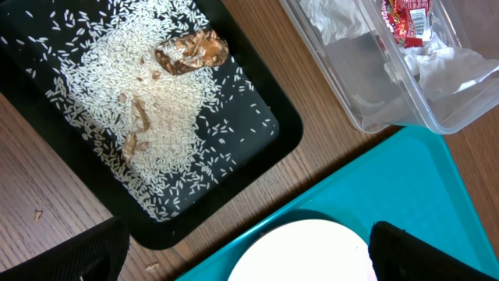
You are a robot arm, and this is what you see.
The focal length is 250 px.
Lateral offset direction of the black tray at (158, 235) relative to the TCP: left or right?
Left.
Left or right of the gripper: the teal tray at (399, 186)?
Right.
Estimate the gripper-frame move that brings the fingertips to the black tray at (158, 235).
Left: 8.8 cm; down: 11.5 cm; forward: 10.6 cm.
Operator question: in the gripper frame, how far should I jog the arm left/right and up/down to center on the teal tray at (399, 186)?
Right: 18.9 cm; down: 11.9 cm.
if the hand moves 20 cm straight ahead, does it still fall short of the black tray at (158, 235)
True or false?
False.
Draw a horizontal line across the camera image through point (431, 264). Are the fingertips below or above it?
Above.
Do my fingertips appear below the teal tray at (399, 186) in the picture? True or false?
True.
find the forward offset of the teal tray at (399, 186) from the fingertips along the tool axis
Approx. 19.0 cm.
